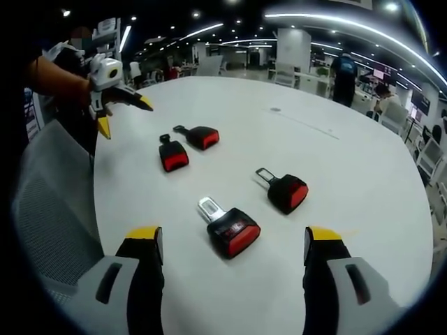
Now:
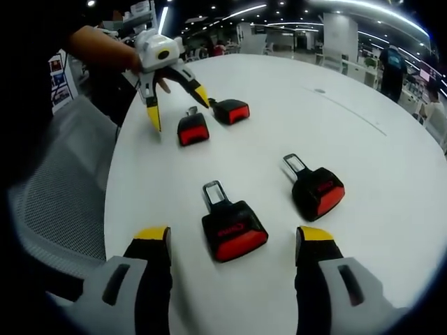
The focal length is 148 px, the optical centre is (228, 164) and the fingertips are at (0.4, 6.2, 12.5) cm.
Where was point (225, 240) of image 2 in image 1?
[232, 237]
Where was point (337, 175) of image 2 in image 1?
[300, 178]
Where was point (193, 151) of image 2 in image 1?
[177, 176]
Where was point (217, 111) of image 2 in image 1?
[190, 138]
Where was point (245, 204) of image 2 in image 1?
[237, 210]
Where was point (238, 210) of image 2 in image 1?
[233, 214]
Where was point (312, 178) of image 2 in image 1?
[281, 183]
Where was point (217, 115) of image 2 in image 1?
[191, 142]
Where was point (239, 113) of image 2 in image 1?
[211, 139]
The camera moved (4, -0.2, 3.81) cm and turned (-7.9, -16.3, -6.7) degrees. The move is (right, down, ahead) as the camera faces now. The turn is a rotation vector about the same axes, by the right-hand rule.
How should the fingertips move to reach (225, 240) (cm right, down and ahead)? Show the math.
Same point in image 1: (232, 237)
Lens distortion: small
Without the rotation = (232, 237) rotated by (7.9, 16.3, 6.7) degrees = (267, 218)
Disparity in x = 267 − 225 = 42 px
Pixels from centre = 267 − 228 = 39 px
Depth = (focal length × move right − pixels from centre × move ahead) / disparity = (148 × 4 − 39 × 3.81) / 42 = (592 − 148.59) / 42 = 443.41 / 42 = 10.6 cm
Right of the camera ≈ -0.2 cm
Down from the camera ≈ 6.0 cm
Offset = (right, down, depth) − fingertips = (-0.2, 6.0, 10.6) − (0.4, 6.2, 12.5) = (-0.6, -0.2, -1.9) cm
If I closed now, would that point be between the fingertips? yes
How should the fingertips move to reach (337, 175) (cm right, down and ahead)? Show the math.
Same point in image 1: (300, 178)
Lens distortion: too large to triangulate
Depth by eye ≈ 16.4 cm
Right of the camera ≈ 15.2 cm
Down from the camera ≈ 1.5 cm
Offset = (right, down, depth) − fingertips = (15.2, 1.5, 16.4) − (0.4, 6.2, 12.5) = (14.8, -4.7, 3.9) cm
If I closed now, would that point be between the fingertips? no
